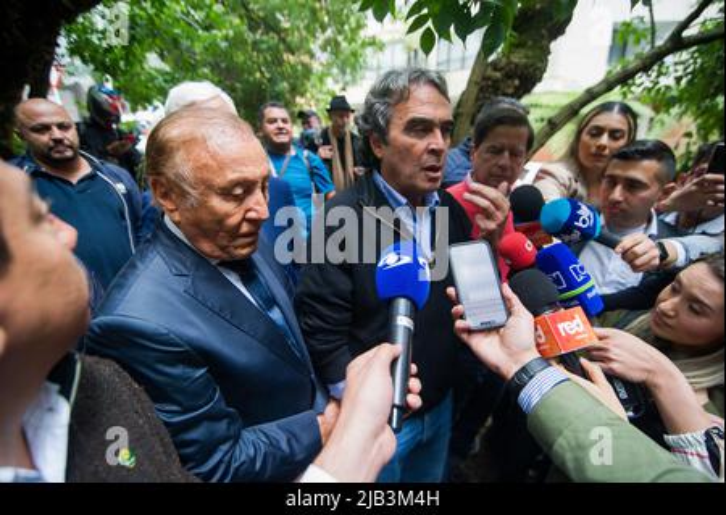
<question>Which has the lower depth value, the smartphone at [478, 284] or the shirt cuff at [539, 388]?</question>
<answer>The shirt cuff.</answer>
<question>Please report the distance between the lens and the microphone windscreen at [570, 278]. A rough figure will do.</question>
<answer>863 mm.</answer>
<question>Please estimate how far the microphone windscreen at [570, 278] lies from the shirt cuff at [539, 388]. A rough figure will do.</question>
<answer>262 mm.</answer>
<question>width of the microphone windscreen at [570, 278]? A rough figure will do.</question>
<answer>59 mm.</answer>
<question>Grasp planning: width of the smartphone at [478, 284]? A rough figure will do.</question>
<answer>69 mm.</answer>
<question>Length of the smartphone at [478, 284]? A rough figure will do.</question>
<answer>139 mm.</answer>
